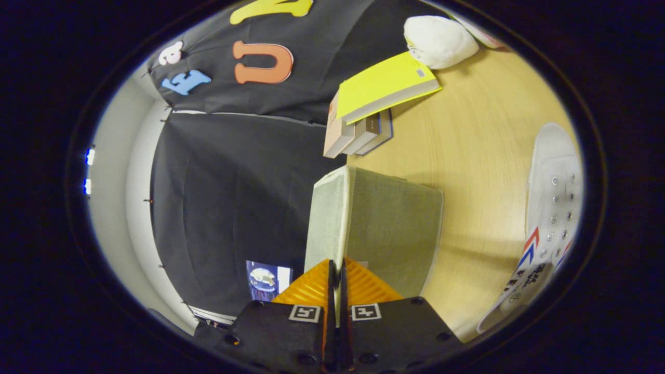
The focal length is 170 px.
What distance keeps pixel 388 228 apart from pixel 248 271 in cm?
97.7

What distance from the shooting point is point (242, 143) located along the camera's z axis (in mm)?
826

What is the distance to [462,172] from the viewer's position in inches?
8.09

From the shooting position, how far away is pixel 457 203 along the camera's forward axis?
8.15 inches

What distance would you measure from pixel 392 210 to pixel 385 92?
0.935 ft

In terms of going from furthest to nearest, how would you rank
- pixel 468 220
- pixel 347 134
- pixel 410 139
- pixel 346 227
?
pixel 347 134, pixel 410 139, pixel 468 220, pixel 346 227

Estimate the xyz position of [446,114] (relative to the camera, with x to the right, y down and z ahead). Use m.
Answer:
(0.207, -0.169, 0.233)

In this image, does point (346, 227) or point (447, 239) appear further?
point (447, 239)

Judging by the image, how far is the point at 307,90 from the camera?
0.613 meters

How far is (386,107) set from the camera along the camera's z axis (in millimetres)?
309

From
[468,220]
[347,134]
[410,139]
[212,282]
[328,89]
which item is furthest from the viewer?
[212,282]

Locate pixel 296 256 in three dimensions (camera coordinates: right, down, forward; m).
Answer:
(-0.258, 0.472, 0.958)

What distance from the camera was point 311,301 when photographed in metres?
0.077

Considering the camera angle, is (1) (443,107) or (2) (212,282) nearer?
(1) (443,107)

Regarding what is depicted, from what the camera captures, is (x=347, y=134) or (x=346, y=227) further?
(x=347, y=134)

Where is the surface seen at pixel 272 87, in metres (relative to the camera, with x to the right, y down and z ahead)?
(-0.304, -0.561, 0.590)

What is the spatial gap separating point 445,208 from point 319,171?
79.3 centimetres

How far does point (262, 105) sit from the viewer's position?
0.745m

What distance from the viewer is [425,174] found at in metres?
0.284

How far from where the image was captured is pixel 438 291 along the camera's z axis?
187mm

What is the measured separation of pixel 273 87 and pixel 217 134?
1.628ft

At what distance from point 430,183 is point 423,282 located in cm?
20.3

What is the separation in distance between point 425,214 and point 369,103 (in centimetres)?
28.0
